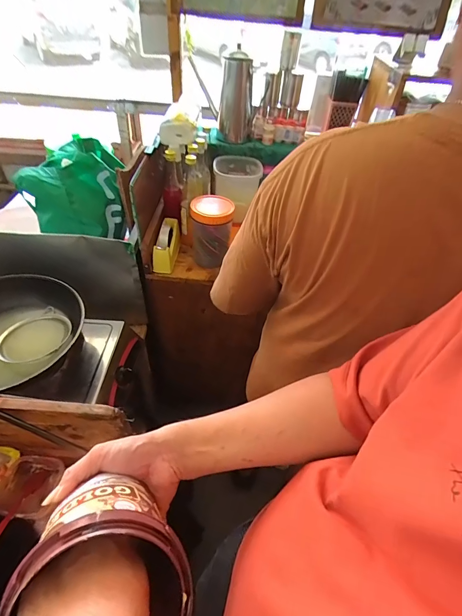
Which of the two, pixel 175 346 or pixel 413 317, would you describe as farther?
pixel 175 346

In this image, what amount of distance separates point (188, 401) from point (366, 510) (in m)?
1.185

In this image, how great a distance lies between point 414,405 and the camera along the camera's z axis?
0.241m

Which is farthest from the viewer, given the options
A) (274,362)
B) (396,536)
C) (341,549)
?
(274,362)

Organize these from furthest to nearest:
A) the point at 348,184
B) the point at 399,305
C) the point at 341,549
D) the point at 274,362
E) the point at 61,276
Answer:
the point at 61,276 → the point at 274,362 → the point at 399,305 → the point at 348,184 → the point at 341,549

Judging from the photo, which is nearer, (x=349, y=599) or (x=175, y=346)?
(x=349, y=599)

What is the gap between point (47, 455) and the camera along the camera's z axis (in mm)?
627

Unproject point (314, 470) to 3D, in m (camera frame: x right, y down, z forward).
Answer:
(0.085, 0.165, 0.342)

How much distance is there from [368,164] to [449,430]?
0.284m

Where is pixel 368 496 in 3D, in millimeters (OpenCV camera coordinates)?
(94, 130, 232)

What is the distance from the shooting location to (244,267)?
559 mm

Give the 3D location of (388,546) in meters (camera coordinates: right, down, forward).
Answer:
(0.098, 0.148, 0.209)

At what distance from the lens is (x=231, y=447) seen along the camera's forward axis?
382 millimetres

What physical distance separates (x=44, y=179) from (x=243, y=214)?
0.630 m

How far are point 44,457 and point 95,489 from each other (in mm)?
405

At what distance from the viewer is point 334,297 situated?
0.431 metres

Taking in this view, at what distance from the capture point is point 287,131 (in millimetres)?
1180

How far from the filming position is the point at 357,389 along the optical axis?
35.8cm

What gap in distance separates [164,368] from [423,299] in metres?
1.022

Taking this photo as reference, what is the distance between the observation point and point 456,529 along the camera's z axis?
0.167 metres

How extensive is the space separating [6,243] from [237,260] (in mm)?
641

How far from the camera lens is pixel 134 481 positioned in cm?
35.7
